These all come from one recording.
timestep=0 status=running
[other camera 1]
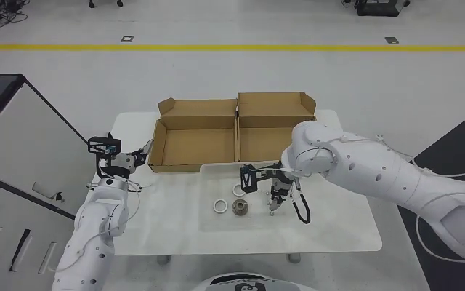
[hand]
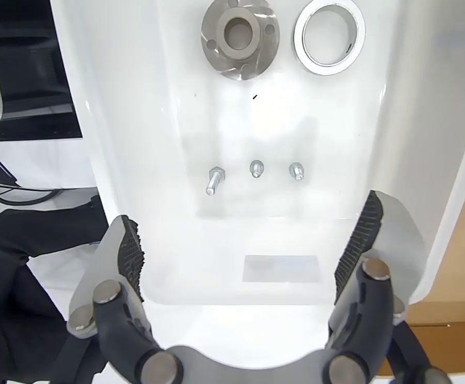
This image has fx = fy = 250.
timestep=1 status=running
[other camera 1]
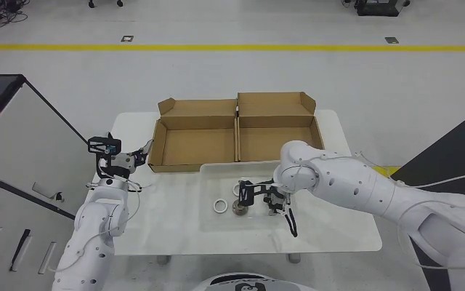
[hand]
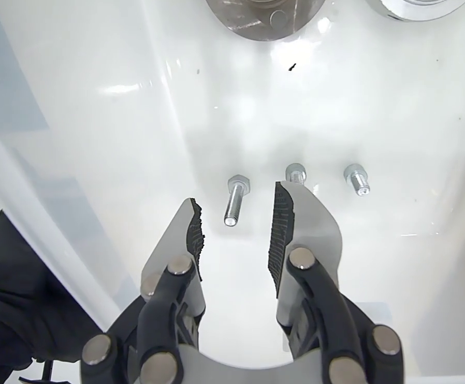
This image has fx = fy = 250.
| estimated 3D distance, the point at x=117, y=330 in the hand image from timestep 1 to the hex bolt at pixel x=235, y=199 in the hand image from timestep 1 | 0.095 metres |
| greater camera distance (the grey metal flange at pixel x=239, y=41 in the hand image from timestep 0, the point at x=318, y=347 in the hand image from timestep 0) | the point at x=318, y=347 in the hand image from timestep 0 |
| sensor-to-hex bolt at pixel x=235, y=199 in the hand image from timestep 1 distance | 0.154 metres |
